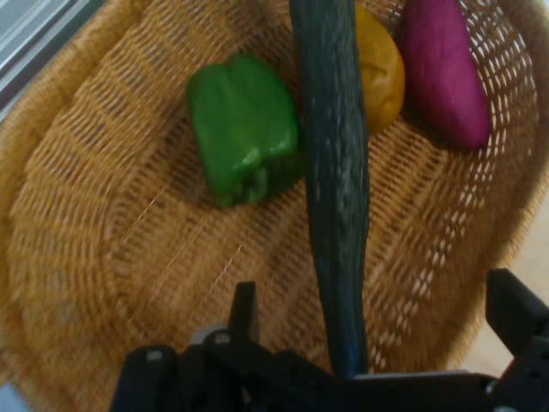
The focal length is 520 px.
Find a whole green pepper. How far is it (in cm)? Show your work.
Location: (241, 103)
Opposite edges: (227, 61), (266, 197)
Size in the image = sqrt((266 - 227)^2 + (197 - 61)^2) = 141 px
Physical size ≈ 8.4 cm
Depth = focal length * physical size / size in the image = 520 * 8.4 / 141 = 31.0 cm
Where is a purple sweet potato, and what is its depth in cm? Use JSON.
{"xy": [444, 89], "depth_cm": 32.8}
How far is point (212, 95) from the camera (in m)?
0.294
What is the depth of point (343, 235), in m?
0.249
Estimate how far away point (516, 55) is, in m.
0.329
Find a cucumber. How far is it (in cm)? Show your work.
Location: (334, 116)
Opposite edges: (306, 190), (368, 185)
Size in the image = sqrt((368 - 306)^2 + (190 - 185)^2) = 62 px
Physical size ≈ 3.1 cm
Depth = focal length * physical size / size in the image = 520 * 3.1 / 62 = 26.0 cm
